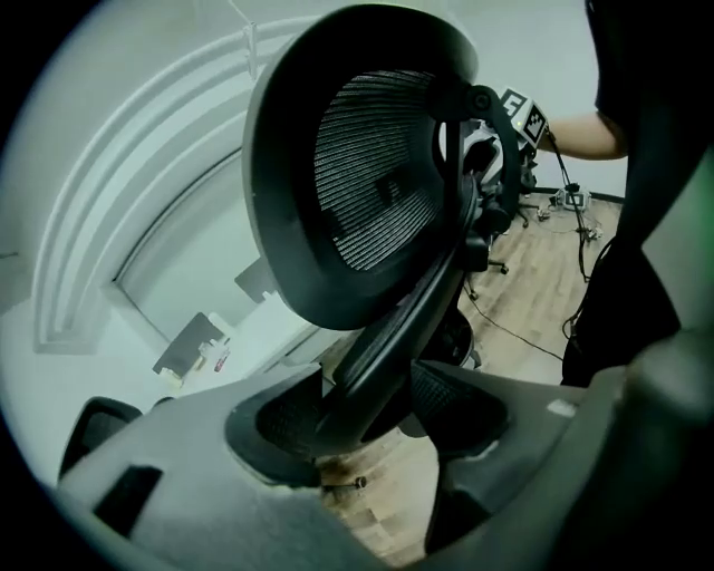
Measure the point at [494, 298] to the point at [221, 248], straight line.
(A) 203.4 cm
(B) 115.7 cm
(A) 203.4 cm
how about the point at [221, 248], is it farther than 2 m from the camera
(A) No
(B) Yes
(A) No
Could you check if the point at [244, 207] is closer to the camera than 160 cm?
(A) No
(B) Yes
(B) Yes
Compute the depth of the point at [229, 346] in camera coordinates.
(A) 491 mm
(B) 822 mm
(B) 822 mm
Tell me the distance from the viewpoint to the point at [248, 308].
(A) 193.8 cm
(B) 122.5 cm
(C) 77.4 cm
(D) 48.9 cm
(B) 122.5 cm
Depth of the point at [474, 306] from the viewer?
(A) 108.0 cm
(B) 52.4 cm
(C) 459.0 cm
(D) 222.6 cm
(A) 108.0 cm
